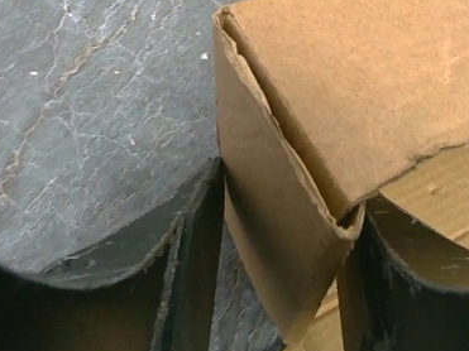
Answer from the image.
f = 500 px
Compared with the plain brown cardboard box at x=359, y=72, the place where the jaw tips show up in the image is lower.
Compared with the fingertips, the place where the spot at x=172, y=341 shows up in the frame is lower.
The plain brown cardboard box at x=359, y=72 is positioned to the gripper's right.
